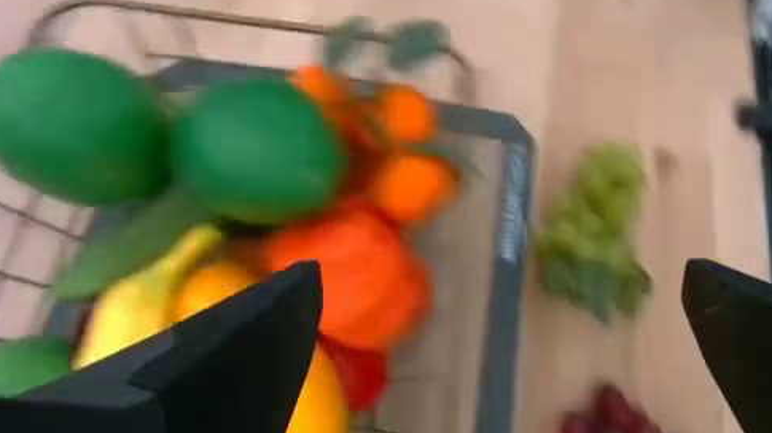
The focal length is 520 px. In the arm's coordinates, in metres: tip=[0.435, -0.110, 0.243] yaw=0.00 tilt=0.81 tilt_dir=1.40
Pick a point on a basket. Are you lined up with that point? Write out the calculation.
Basket: at (435, 429)
Going straight down, the gripper lands at: (407, 386)
Error right in the image ≈ 0.018 m
Error up in the image ≈ -0.024 m
Image right, in the arm's axes = (cos(yaw), sin(yaw)) = (cos(0.00), sin(0.00)) = (1.000, 0.000)
Image up, in the arm's axes = (-sin(yaw), cos(yaw)) = (0.000, 1.000)
Move = error right × image right + error up × image up = 0.018 × (1.000, 0.000) + (-0.024) × (0.000, 1.000) = (0.018, -0.024) m
New position = tip + move = (0.435, -0.110) + (0.018, -0.024) = (0.453, -0.134) m
Distance to move = √(0.018² + (-0.024)²) = 0.030 m
Lined up (within 0.02 m)? 0.030 ≥ 0.02, so no
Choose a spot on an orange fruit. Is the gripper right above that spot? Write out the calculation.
Orange fruit: at (222, 277)
Going straight down, the gripper lands at: (407, 386)
Error right in the image ≈ -0.095 m
Error up in the image ≈ 0.037 m
Image right, in the arm's axes = (cos(yaw), sin(yaw)) = (cos(0.00), sin(0.00)) = (1.000, 0.000)
Image up, in the arm's axes = (-sin(yaw), cos(yaw)) = (0.000, 1.000)
Move = error right × image right + error up × image up = -0.095 × (1.000, 0.000) + 0.037 × (0.000, 1.000) = (-0.095, 0.037) m
New position = tip + move = (0.435, -0.110) + (-0.095, 0.037) = (0.340, -0.073) m
Distance to move = √((-0.095)² + 0.037²) = 0.102 m
Lined up (within 0.02 m)? 0.102 ≥ 0.02, so no
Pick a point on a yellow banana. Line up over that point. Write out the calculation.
Yellow banana: at (129, 314)
Going straight down, the gripper lands at: (407, 386)
Error right in the image ≈ -0.130 m
Error up in the image ≈ 0.019 m
Image right, in the arm's axes = (cos(yaw), sin(yaw)) = (cos(0.00), sin(0.00)) = (1.000, 0.000)
Image up, in the arm's axes = (-sin(yaw), cos(yaw)) = (0.000, 1.000)
Move = error right × image right + error up × image up = -0.130 × (1.000, 0.000) + 0.019 × (0.000, 1.000) = (-0.130, 0.019) m
New position = tip + move = (0.435, -0.110) + (-0.130, 0.019) = (0.305, -0.091) m
Distance to move = √((-0.130)² + 0.019²) = 0.131 m
Already lined up (within 0.02 m)? 0.131 ≥ 0.02, so no
